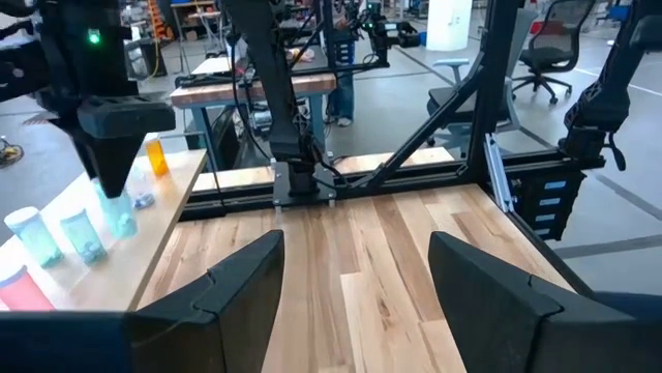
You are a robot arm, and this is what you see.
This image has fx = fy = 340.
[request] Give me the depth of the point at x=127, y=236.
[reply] Estimated at 0.39m.
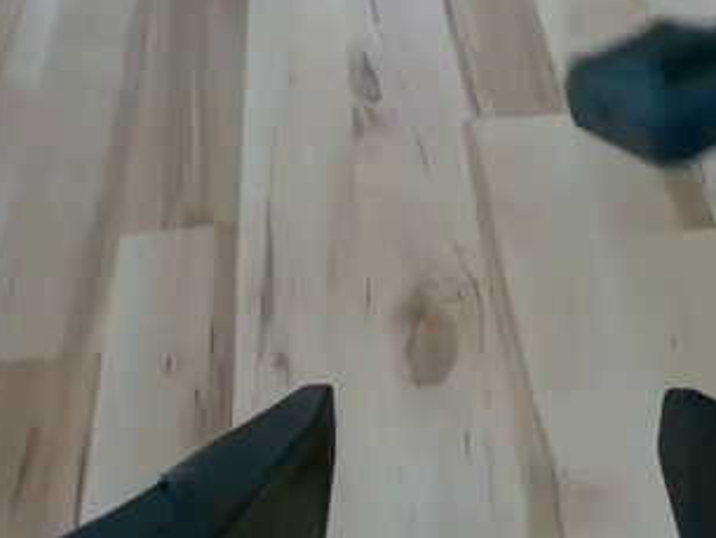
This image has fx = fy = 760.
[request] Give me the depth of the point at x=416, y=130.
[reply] Estimated at 0.31m.
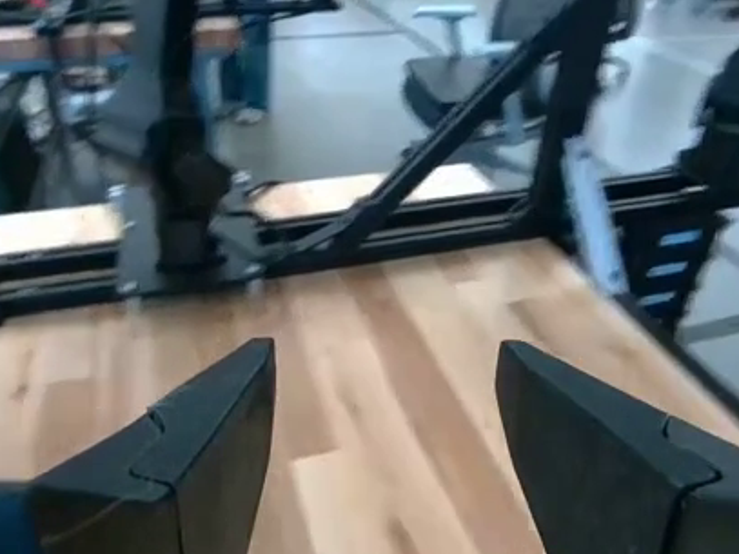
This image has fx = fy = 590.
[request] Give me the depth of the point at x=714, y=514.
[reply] Estimated at 0.06m.
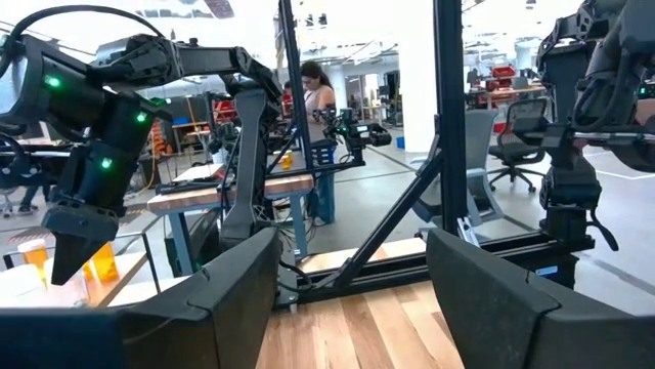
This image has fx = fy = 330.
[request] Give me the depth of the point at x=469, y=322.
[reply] Estimated at 0.08m.
